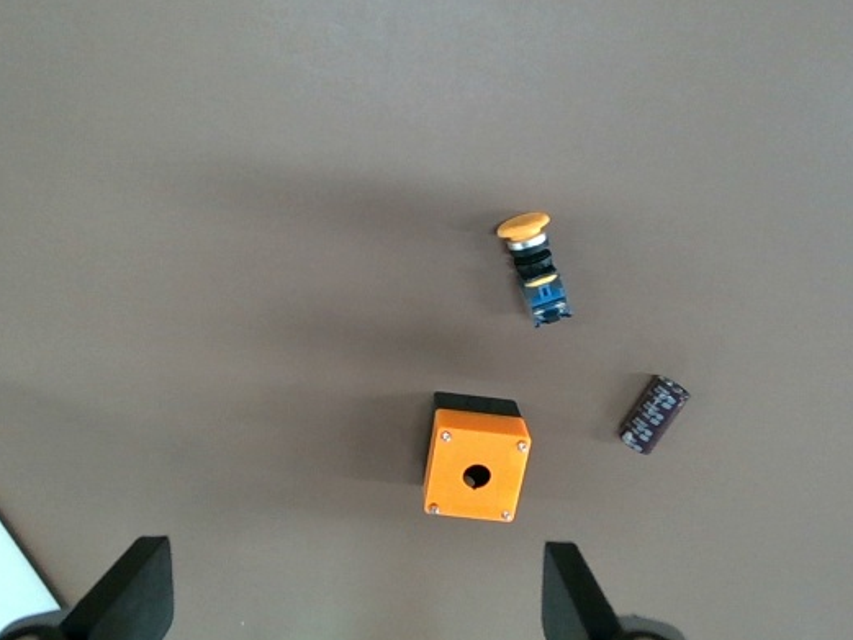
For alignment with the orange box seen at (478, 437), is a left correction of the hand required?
No.
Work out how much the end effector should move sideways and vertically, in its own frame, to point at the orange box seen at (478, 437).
7.0 cm to the right, 6.1 cm down.
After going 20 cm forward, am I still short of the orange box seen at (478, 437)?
Yes.
